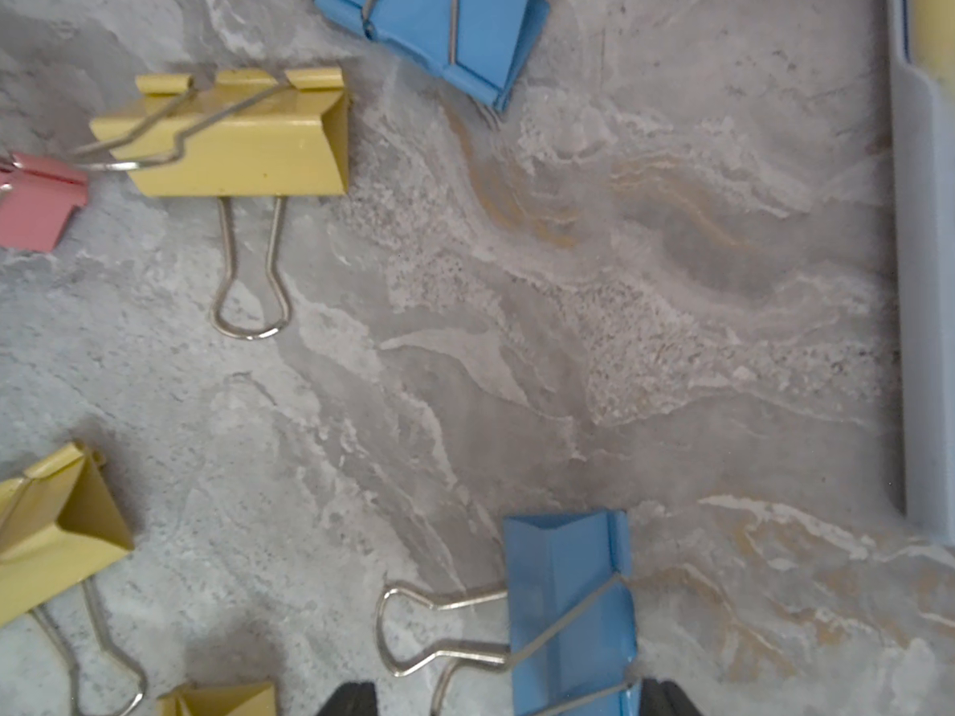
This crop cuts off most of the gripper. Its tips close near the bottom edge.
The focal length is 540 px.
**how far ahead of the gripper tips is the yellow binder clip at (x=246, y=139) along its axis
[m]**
0.073 metres or so.

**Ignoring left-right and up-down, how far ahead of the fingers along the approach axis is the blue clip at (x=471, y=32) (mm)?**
It's 84 millimetres.

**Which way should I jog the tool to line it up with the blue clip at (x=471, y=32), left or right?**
Should be left.

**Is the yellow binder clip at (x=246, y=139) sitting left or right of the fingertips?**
It's left for the yellow binder clip at (x=246, y=139).

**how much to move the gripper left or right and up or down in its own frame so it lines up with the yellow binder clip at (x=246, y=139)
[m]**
Move 0.062 metres to the left and 0.083 metres up.

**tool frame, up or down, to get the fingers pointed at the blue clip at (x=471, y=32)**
For pointing at the blue clip at (x=471, y=32), the required vertical shift in the gripper's frame is up.

